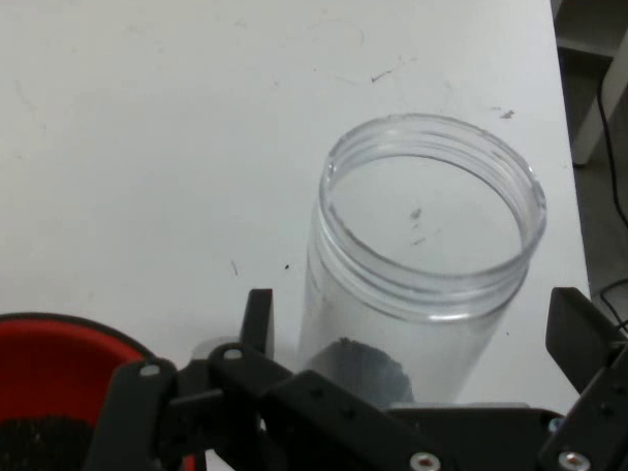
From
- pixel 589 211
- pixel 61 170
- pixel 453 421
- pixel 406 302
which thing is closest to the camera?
pixel 453 421

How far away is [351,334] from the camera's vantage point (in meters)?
0.176

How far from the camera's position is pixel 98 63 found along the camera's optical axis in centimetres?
47.0

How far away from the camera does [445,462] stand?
0.094 metres

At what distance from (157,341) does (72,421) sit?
0.062 meters

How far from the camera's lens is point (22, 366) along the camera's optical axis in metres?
0.273

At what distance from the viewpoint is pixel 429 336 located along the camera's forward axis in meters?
0.169

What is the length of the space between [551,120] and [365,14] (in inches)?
7.08

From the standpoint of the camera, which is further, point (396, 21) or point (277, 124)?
point (396, 21)

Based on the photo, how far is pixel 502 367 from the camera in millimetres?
334

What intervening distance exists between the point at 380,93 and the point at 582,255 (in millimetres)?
185

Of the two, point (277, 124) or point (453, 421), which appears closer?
point (453, 421)

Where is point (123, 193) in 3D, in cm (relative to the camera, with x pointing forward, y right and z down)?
(39.3, -11.9, -2.6)

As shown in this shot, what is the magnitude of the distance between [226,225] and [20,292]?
0.393 ft

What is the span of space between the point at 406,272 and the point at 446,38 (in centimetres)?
41.1

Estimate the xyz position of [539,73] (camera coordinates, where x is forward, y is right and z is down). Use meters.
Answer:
(0.498, 0.178, -0.128)

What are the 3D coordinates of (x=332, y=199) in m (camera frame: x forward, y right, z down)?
(0.172, 0.005, -0.010)

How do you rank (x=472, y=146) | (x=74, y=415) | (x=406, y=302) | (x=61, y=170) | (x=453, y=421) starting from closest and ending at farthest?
(x=453, y=421) → (x=406, y=302) → (x=472, y=146) → (x=74, y=415) → (x=61, y=170)

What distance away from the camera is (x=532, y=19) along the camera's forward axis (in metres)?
0.545

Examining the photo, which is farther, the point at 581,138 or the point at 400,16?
the point at 581,138

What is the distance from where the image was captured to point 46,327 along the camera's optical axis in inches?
10.41

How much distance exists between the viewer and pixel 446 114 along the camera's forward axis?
45.9cm

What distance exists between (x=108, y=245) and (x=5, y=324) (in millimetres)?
109
